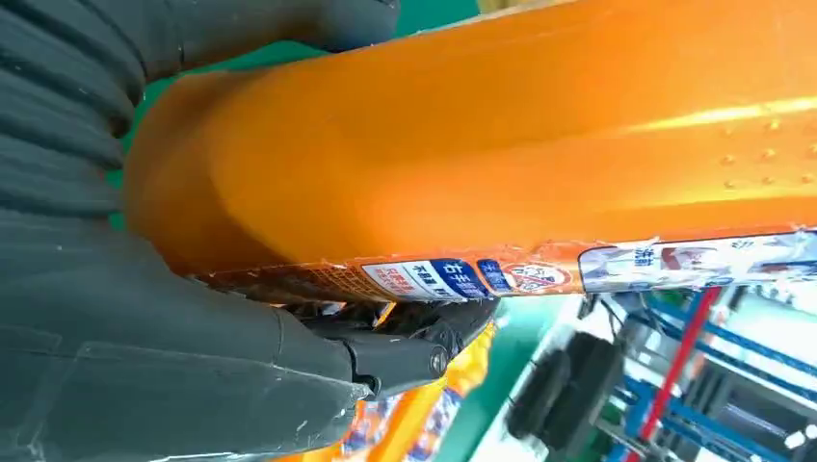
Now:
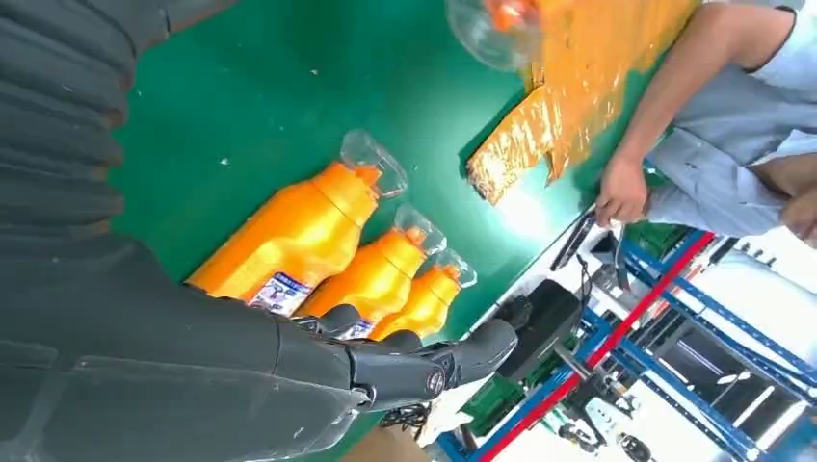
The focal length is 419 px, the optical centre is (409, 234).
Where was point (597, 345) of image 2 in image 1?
[645, 414]
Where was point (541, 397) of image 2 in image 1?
out of view
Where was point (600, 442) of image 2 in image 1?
out of view
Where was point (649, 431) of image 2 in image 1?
out of view
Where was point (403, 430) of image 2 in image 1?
out of view
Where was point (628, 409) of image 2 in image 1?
out of view
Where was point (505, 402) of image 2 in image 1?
out of view
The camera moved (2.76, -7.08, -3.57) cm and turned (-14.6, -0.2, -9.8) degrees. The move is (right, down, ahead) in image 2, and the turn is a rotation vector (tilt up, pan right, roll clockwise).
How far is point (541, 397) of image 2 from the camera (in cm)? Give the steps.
In image 1: out of view, so can't triangulate
Estimated depth ~ 235.6 cm
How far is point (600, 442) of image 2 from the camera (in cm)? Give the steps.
In image 1: out of view, so can't triangulate
Estimated depth ~ 369.5 cm
